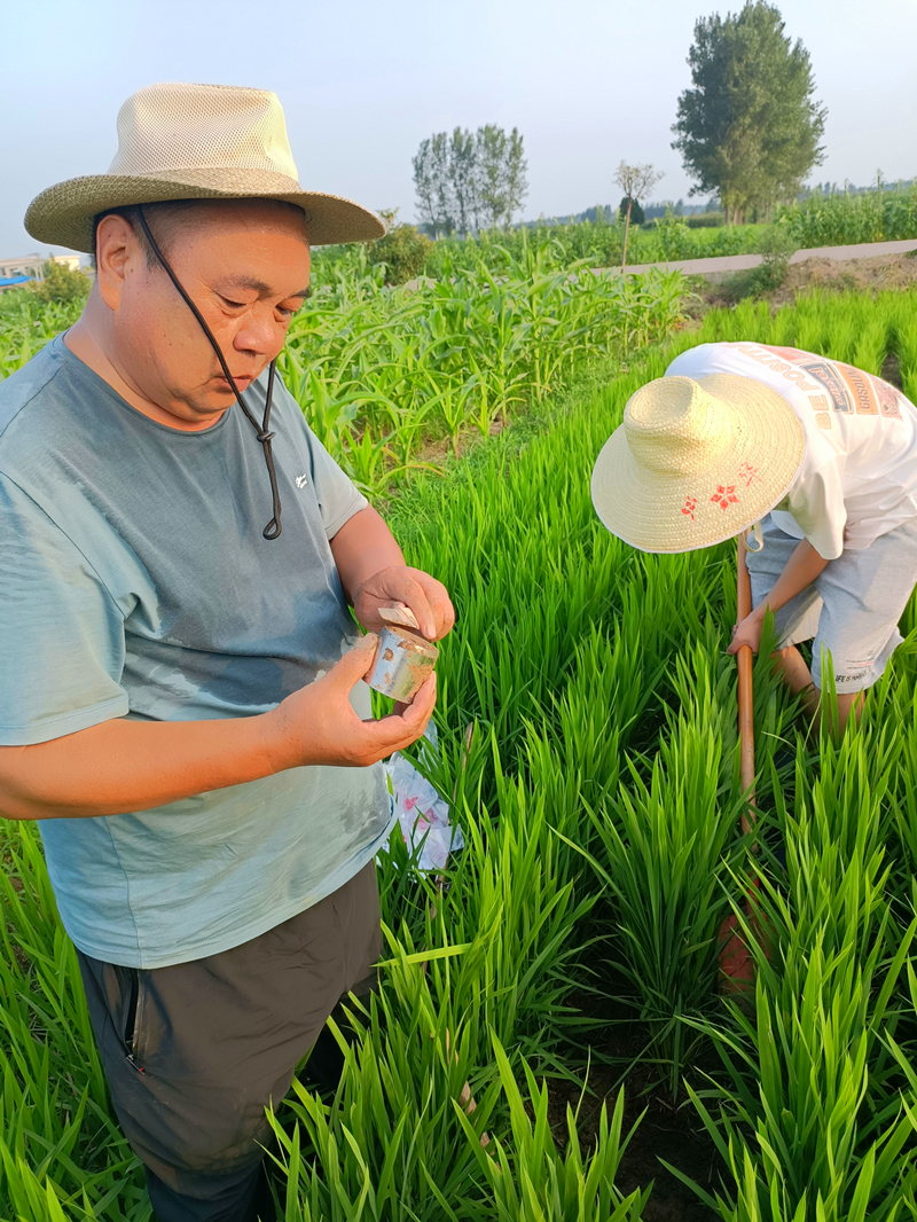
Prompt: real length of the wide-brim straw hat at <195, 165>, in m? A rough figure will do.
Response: Roughly 0.33 m at its longest.

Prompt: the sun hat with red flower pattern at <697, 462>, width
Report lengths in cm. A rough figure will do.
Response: Something like 38 cm.

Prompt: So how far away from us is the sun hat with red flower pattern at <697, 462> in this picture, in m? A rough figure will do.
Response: 1.64 m from the camera.

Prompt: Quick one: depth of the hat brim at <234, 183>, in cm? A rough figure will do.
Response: That's 90 cm.

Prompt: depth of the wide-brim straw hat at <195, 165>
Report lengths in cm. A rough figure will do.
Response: Around 91 cm.

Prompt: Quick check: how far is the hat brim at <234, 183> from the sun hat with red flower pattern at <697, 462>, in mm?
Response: Close to 976 mm.

